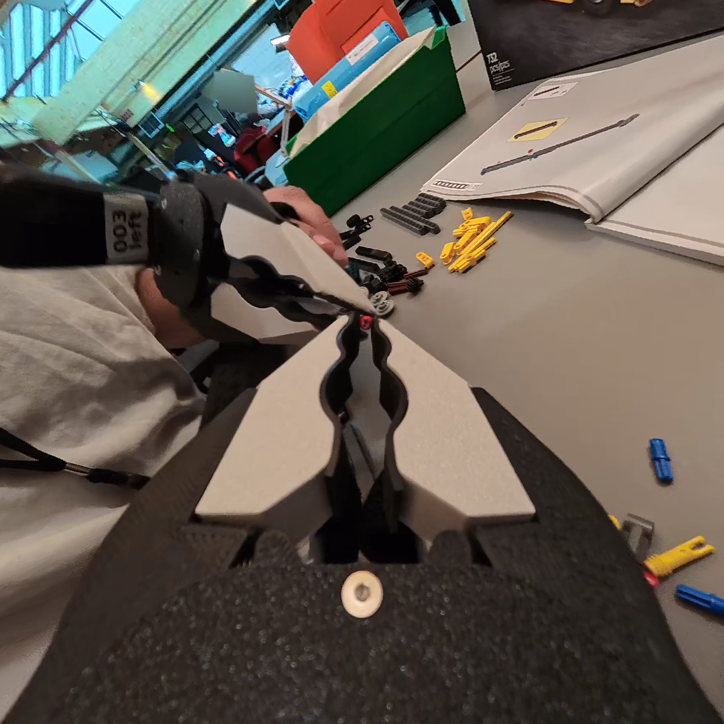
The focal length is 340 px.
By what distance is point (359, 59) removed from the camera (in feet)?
3.415

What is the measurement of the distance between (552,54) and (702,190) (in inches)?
12.88

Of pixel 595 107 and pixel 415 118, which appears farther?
pixel 415 118

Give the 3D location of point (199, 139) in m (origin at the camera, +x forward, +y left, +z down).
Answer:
(2.956, 1.394, -1.919)

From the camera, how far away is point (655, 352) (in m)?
0.158

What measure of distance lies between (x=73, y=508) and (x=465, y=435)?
29.2 centimetres

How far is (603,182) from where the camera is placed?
215mm

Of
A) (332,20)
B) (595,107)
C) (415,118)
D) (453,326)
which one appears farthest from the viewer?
(332,20)

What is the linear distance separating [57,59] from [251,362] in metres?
7.395

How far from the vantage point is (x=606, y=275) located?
19.9 centimetres

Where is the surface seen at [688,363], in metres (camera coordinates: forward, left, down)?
(0.148, -0.144, 0.001)

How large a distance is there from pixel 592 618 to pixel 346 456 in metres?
0.176

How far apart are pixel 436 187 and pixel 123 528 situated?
0.435m

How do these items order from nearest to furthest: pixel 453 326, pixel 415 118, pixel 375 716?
1. pixel 375 716
2. pixel 453 326
3. pixel 415 118

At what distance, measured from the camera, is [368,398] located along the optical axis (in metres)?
0.254

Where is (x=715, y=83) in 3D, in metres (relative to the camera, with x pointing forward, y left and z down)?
(0.220, -0.236, -0.186)

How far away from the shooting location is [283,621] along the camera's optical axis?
47 mm

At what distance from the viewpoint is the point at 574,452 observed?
15.3 centimetres

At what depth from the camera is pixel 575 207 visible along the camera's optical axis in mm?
225

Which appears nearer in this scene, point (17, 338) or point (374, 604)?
point (374, 604)

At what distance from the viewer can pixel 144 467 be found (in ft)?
0.973

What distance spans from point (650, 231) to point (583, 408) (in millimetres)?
119

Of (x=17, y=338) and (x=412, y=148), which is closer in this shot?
(x=17, y=338)
